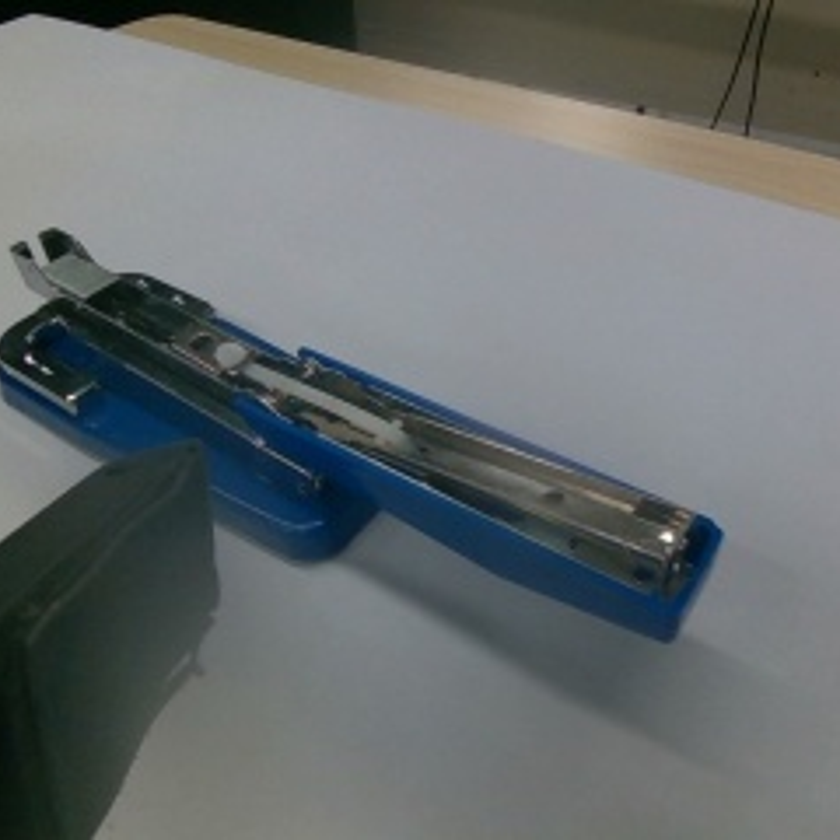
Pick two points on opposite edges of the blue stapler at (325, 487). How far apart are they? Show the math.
Real size ≈ 4.8 cm
Opposite edges: (294, 559), (375, 376)
Size in pixels = √((375 - 294)² + (559 - 376)²) = 200 px
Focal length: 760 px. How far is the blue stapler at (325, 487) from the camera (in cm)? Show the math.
Depth = focal length × real size / size in pixels = 760 × 4.8 / 200 = 18.2 cm
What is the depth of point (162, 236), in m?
0.30
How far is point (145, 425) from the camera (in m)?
0.21
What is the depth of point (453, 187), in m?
0.32
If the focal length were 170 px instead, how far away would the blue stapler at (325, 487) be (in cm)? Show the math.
Depth = focal length × real size / size in pixels = 170 × 4.8 / 200 = 4.1 cm
